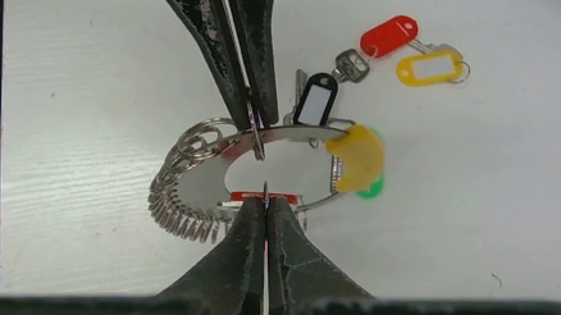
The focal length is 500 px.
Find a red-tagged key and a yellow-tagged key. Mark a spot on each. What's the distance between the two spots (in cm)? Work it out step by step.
Red-tagged key: at (397, 32), depth ≈ 36.1 cm
Yellow-tagged key: at (420, 71), depth ≈ 35.7 cm
Offset across the image ≈ 3.2 cm
Depth offset = 36.1 - 35.7 = 0.4 cm
Distance = √(offset across the image² + depth offset²) = √(3.2² + 0.4²) = 3.2 cm
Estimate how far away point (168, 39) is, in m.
0.348
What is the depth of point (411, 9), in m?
0.372
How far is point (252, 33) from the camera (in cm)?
12.6
